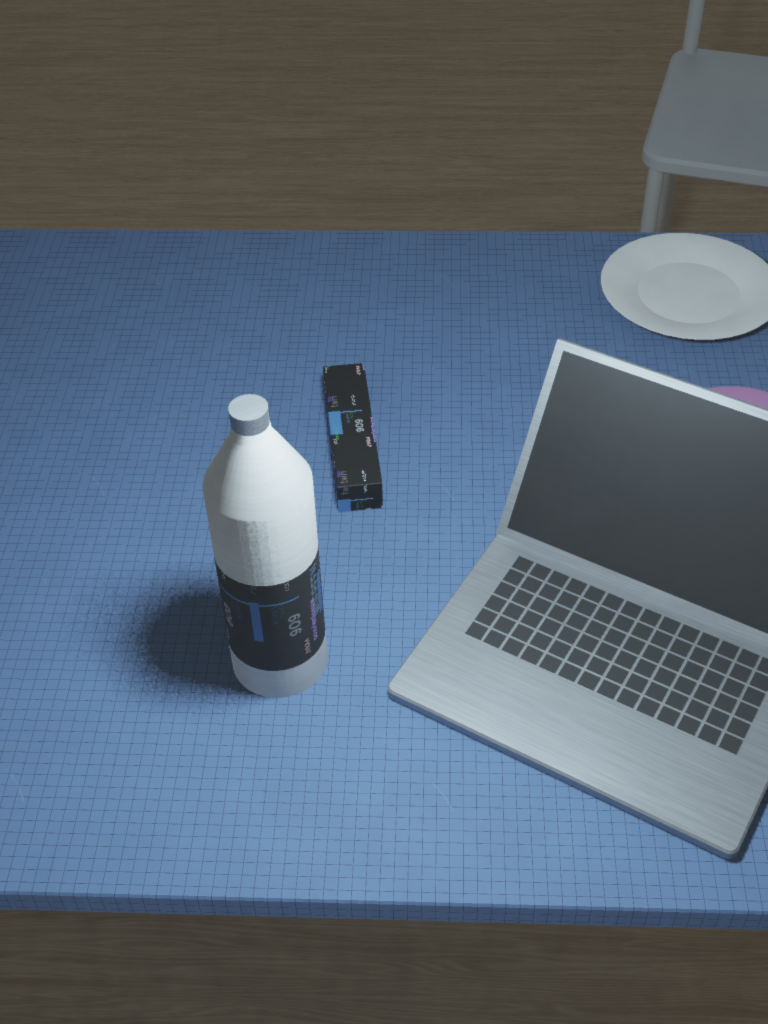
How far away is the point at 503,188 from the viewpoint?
2995 millimetres

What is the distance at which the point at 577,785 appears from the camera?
1096mm

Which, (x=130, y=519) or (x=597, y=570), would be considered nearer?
(x=597, y=570)

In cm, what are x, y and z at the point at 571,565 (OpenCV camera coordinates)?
(18.2, 5.2, 125.9)

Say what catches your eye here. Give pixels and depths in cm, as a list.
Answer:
- box (352, 438): 135.3 cm
- plate (688, 286): 157.8 cm

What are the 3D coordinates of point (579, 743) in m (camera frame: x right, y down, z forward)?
(0.169, 0.200, 1.117)

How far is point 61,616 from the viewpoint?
1243 millimetres

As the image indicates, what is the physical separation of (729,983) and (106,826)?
97.3 cm

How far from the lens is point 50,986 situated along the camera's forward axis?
170.0 centimetres

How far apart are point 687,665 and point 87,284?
887 millimetres

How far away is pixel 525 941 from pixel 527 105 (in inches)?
87.17

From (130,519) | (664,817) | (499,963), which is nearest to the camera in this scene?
(664,817)

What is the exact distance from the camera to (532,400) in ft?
4.74

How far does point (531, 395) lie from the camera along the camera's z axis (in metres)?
1.45

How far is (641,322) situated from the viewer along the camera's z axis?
1513 millimetres

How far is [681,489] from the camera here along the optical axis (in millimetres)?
1201

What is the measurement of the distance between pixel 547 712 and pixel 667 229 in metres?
1.85

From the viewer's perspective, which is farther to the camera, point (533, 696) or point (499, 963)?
point (499, 963)
